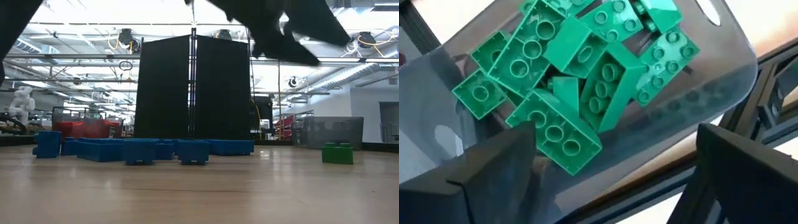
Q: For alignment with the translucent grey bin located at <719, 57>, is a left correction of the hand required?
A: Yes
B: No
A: B
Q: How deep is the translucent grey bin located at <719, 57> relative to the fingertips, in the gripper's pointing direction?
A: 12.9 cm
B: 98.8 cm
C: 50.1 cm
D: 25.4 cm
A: A
